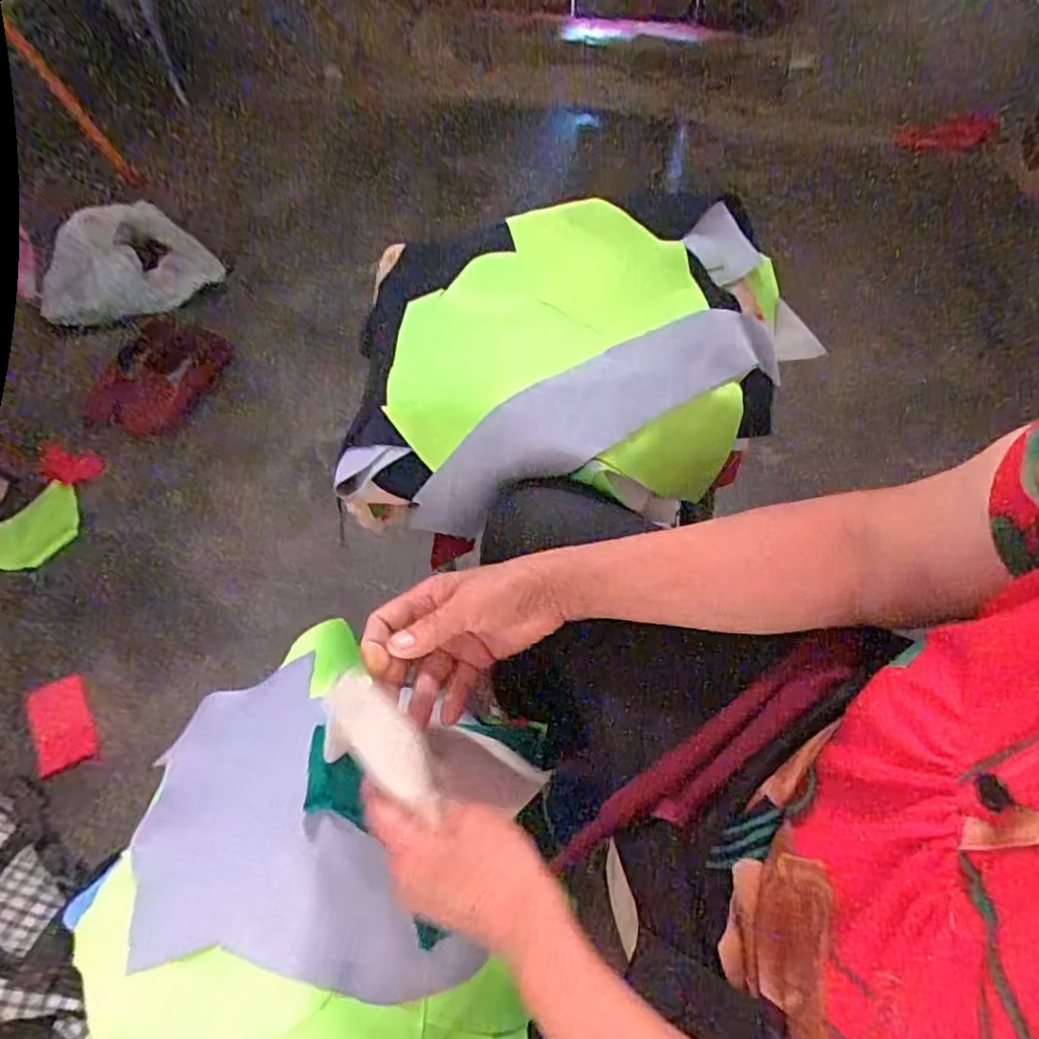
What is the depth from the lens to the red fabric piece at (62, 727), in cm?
87.0
